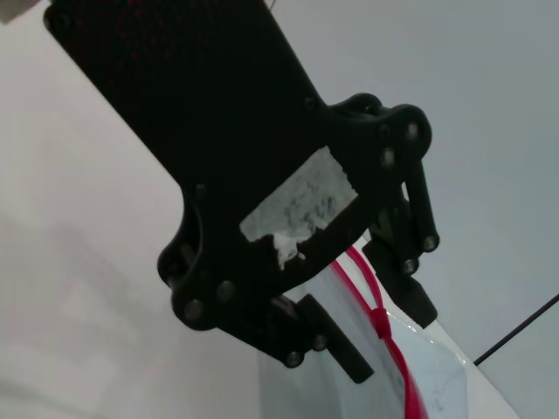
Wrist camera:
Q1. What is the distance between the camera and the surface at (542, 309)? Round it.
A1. around 16 inches

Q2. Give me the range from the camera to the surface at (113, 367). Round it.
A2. around 12 inches

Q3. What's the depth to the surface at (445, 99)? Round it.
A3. around 17 inches

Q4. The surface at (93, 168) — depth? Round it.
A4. around 16 inches

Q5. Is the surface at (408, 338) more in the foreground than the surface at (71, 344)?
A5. no

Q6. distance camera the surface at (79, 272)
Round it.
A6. around 13 inches

